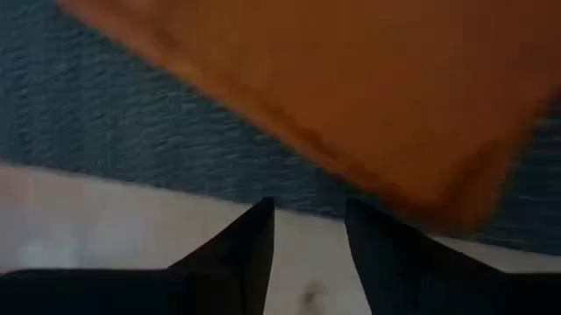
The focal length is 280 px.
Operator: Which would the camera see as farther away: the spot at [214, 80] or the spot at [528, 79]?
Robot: spot at [214, 80]
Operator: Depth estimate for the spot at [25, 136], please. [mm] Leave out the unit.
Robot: 165
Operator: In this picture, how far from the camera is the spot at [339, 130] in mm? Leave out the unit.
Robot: 119
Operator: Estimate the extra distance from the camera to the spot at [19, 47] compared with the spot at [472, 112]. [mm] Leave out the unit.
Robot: 52
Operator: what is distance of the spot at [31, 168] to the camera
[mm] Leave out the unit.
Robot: 168
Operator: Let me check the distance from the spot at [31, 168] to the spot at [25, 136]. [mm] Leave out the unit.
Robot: 19
